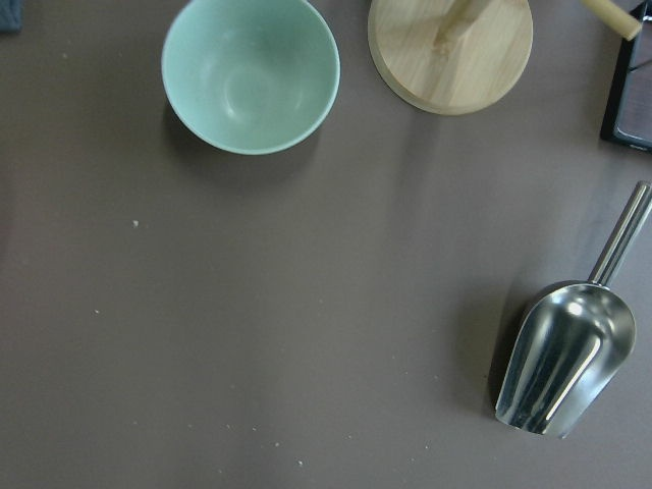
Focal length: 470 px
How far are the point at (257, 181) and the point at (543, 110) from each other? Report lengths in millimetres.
approx. 269 mm
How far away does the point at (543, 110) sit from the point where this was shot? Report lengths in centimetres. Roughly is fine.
approx. 43 cm
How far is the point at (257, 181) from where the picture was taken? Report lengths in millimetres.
approx. 413 mm
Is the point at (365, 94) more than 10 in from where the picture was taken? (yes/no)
yes
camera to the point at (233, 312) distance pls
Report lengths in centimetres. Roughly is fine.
approx. 41 cm
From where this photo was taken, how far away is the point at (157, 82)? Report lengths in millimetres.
approx. 407 mm
